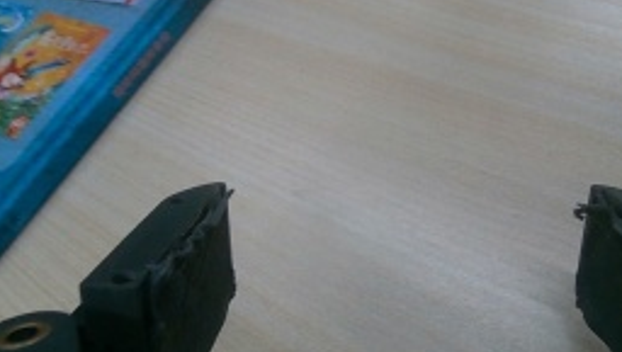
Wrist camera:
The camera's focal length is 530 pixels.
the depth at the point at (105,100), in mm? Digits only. 186
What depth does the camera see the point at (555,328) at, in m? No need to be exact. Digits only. 0.11
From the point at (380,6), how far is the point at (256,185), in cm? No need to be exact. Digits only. 7
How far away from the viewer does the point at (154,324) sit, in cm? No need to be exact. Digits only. 6
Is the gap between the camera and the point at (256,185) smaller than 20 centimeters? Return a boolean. true
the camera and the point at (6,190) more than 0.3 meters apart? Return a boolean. false
